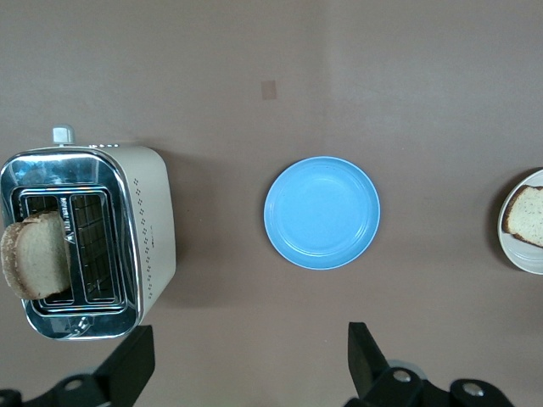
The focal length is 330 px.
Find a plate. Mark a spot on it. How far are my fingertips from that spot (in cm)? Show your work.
Where the fingertips would meet: at (253, 331), depth ~ 16.4 cm
Plate: at (321, 207), depth ~ 57.6 cm
Ahead = object depth - fingertip depth = 57.6 - 16.4 = 41.2 cm
Right of the fingertips ~ 9.2 cm
Down from the fingertips ~ -6.2 cm
Straight-line distance = sqrt(ahead**2 + right**2 + down**2) = sqrt(41.2**2 + 9.2**2 + (-6.2)**2) = 42.7 cm
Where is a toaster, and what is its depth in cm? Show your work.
Position in the image: (108, 190)
Edge pixels: (80, 147), (101, 337)
Size in pixels = sqrt((101 - 80)**2 + (337 - 147)**2) = 191 px
Physical size ~ 24.4 cm
Distance from the camera = focal length * physical size / size in pixels = 330 * 24.4 / 191 = 42.2 cm
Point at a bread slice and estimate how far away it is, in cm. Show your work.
Position in the image: (32, 245)
Edge pixels: (27, 218), (43, 297)
Size in pixels = sqrt((43 - 27)**2 + (297 - 218)**2) = 81 px
Physical size ~ 9.7 cm
Distance from the camera = focal length * physical size / size in pixels = 330 * 9.7 / 81 = 39.5 cm
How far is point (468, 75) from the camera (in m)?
0.541
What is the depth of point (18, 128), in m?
0.543
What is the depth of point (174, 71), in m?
0.530
